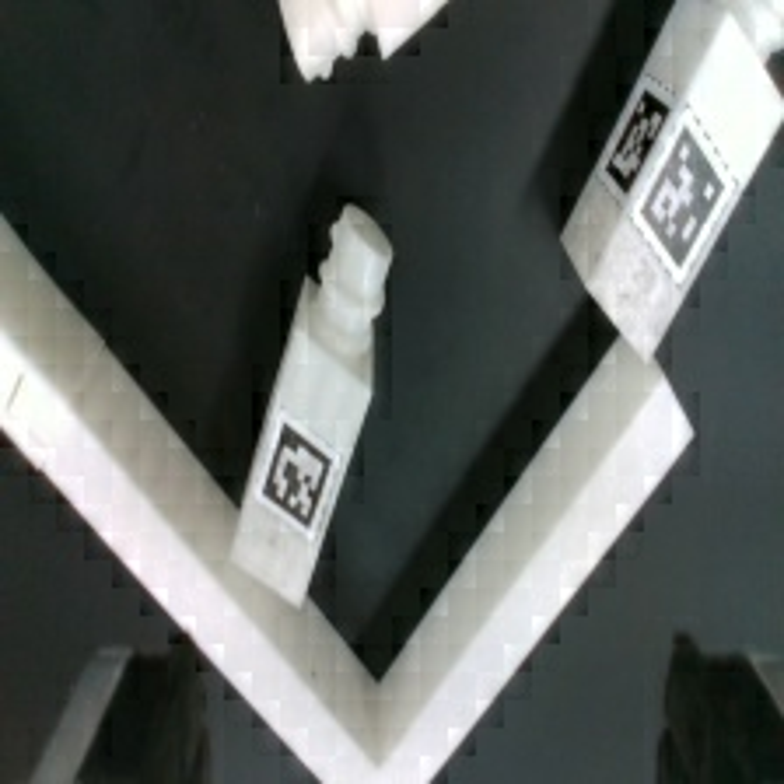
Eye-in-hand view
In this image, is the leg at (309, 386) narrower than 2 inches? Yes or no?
yes

